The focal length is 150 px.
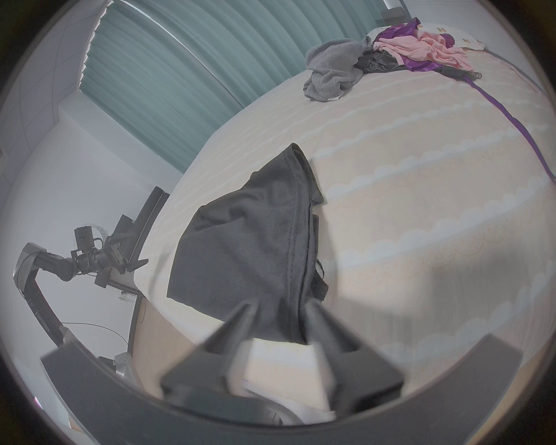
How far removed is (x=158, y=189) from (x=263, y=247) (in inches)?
102.17

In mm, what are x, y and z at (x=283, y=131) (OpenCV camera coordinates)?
(14, -210, 312)

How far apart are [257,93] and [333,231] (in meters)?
1.711

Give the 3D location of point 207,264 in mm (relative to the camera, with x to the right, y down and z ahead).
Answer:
(-103, 60, 204)

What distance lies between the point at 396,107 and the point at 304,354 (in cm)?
32.4

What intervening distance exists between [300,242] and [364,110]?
0.244 metres

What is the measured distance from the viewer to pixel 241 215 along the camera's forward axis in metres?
0.212

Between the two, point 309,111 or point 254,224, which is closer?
point 254,224

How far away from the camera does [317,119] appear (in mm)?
256

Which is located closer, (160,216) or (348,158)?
(348,158)

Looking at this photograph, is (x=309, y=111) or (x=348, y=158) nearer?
(x=348, y=158)

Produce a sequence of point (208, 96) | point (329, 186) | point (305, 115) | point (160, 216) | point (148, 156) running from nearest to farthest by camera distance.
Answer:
point (329, 186) → point (305, 115) → point (160, 216) → point (208, 96) → point (148, 156)

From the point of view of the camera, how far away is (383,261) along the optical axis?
0.097m

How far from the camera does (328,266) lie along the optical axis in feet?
0.397

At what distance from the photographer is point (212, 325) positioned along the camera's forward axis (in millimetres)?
161

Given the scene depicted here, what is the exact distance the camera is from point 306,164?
183mm

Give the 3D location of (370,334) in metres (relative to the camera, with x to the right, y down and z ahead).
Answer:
(0.063, 0.076, 0.077)

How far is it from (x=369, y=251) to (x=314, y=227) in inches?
2.13

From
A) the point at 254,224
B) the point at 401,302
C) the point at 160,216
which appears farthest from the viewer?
the point at 160,216

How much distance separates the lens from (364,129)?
17.1cm

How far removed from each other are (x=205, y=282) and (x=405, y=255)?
0.229 m

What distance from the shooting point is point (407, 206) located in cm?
10.2

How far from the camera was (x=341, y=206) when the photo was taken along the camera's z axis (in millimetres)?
142
